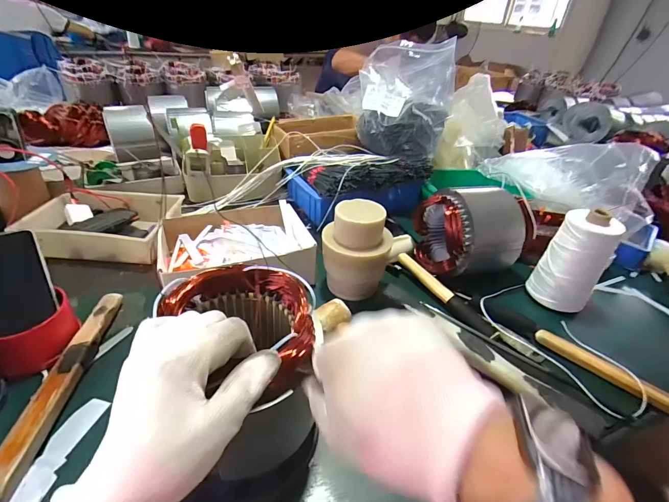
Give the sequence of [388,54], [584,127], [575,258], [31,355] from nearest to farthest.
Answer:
[31,355]
[575,258]
[388,54]
[584,127]

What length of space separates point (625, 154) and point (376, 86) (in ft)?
1.89

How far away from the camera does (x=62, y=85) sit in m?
1.40

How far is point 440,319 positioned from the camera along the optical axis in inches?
20.39

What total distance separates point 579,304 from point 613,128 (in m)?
1.27

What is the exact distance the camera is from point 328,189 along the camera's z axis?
0.72 meters

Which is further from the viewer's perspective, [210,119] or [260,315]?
[210,119]

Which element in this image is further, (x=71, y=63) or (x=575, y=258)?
(x=71, y=63)

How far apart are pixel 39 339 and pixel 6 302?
0.07m

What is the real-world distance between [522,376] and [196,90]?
1418 mm

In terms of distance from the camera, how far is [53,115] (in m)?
1.13

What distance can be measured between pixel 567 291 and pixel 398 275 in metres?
0.28

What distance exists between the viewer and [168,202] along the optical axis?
0.72 metres

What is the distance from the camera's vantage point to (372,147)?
86.6 cm

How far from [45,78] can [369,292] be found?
1.61 m

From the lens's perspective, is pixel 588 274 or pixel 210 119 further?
pixel 210 119

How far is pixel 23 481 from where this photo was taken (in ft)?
1.10

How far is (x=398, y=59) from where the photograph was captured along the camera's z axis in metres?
0.85

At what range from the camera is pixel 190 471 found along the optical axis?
20.0 cm

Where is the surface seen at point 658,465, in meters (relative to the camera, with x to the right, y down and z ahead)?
(0.782, 0.518, 0.837)

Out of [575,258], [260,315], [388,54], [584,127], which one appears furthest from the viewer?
[584,127]

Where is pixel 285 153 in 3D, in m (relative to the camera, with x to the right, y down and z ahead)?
(-0.125, -0.250, 0.889)

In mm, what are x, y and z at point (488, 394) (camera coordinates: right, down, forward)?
(86, 80, 194)
